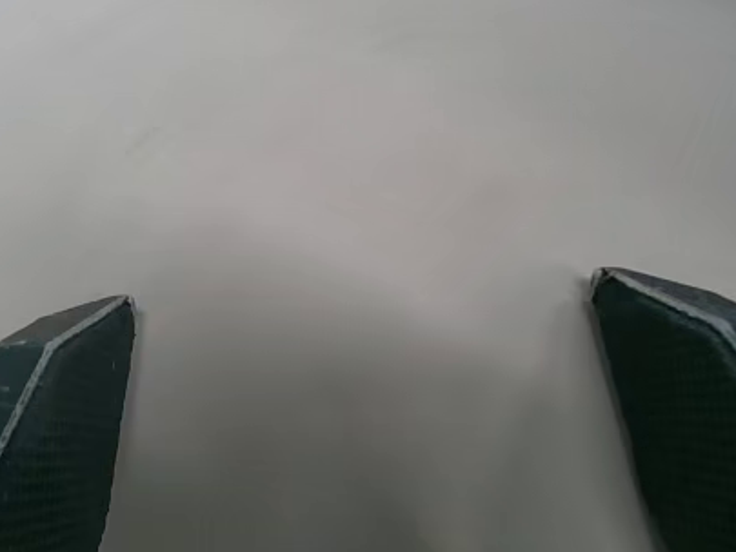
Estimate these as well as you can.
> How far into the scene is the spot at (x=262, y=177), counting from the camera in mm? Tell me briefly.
That's 118 millimetres.
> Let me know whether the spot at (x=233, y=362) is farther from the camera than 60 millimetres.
Yes
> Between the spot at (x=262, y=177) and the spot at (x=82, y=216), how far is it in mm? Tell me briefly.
They're about 31 millimetres apart.
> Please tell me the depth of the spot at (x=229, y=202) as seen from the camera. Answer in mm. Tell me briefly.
About 116 millimetres from the camera.
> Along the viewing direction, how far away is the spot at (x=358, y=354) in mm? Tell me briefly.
It's 101 millimetres away.
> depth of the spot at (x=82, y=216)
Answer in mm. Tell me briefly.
116 millimetres or so.
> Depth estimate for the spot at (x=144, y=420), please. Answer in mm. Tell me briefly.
Roughly 96 millimetres from the viewpoint.
